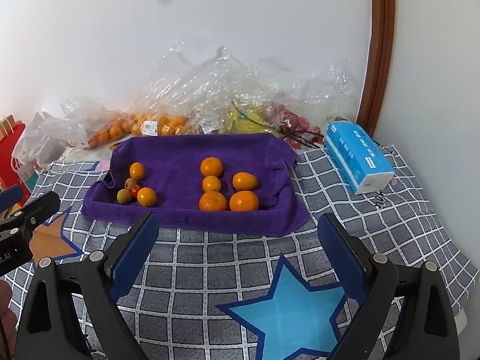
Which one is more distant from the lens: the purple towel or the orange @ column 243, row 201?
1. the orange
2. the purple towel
2
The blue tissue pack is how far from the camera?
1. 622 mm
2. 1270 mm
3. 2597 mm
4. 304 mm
4
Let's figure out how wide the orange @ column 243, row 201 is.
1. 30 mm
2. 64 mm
1
